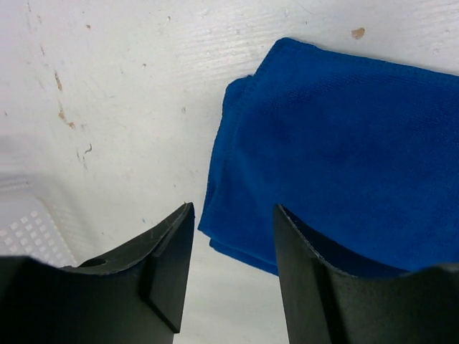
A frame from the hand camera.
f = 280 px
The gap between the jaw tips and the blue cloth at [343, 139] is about 3 inches.
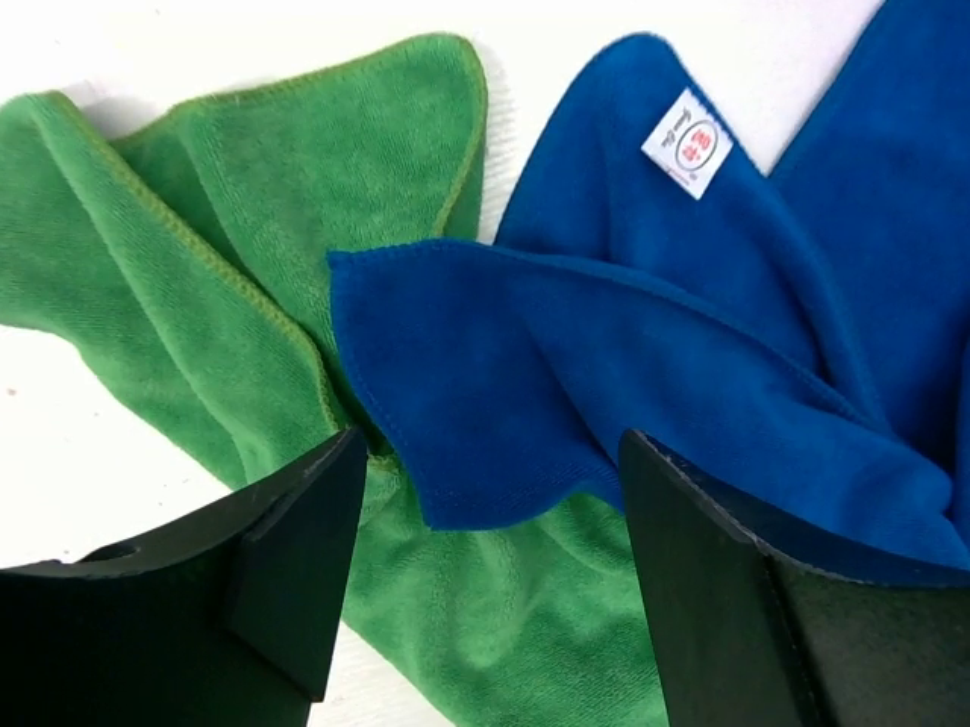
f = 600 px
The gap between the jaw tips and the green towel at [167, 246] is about 5 inches.
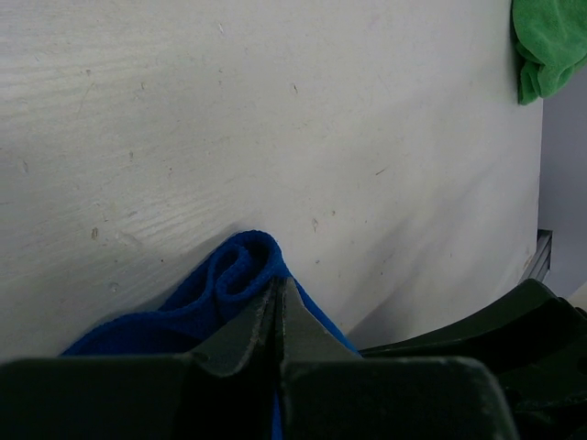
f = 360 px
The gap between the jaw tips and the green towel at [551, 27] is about 15 inches.
